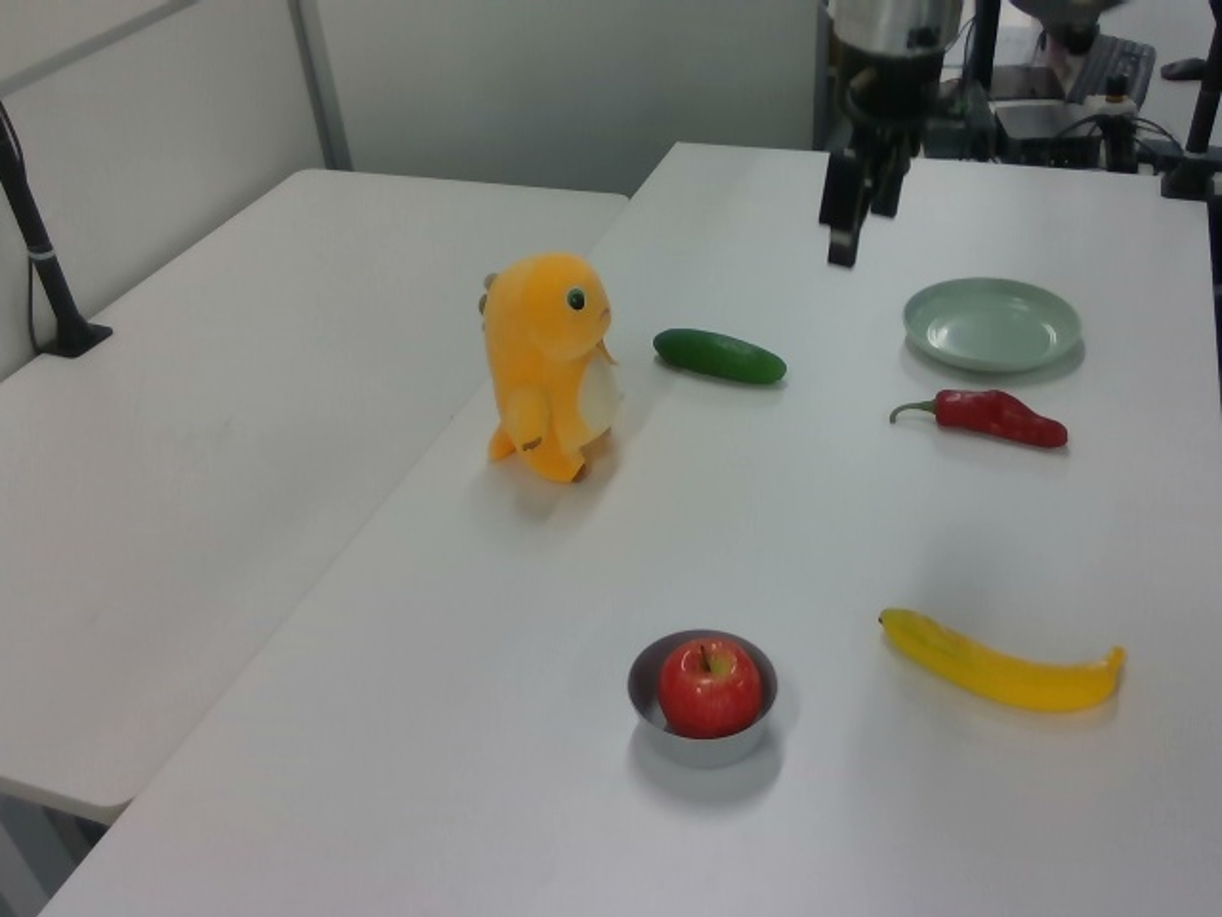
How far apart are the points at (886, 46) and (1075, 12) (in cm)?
13.6
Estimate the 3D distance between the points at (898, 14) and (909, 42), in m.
0.022
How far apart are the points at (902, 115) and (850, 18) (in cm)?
8.0
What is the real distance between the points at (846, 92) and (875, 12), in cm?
6.8
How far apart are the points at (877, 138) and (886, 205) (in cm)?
12.1
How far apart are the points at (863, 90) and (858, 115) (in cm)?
1.9
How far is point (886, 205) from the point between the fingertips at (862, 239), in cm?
4.5
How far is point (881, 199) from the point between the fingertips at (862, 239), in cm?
4.6
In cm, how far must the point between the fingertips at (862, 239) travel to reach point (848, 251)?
5.6
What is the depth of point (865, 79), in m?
0.836
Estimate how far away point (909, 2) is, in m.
0.786
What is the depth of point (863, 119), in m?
0.853
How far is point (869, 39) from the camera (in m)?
0.810
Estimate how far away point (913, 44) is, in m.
0.805
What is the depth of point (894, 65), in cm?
82.9
